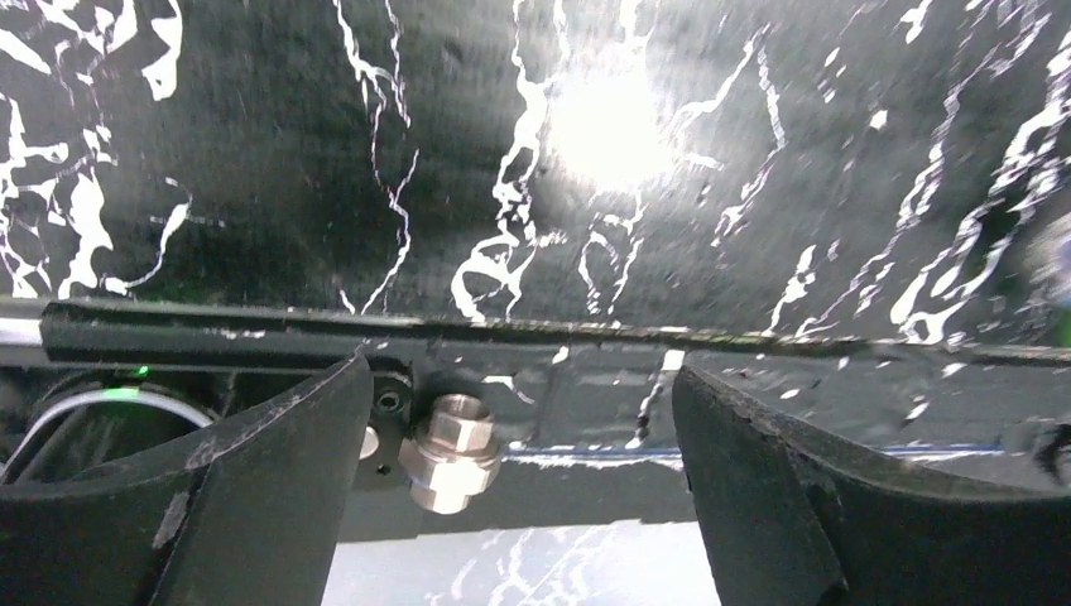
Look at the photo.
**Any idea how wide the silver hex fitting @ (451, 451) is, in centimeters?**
About 4.8 centimeters.

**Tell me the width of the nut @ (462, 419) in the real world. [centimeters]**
About 2.5 centimeters.

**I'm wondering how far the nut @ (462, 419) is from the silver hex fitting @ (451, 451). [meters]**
About 0.013 meters.

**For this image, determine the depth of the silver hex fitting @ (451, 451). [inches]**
About 8.4 inches.

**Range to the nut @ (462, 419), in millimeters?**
About 217 millimeters.

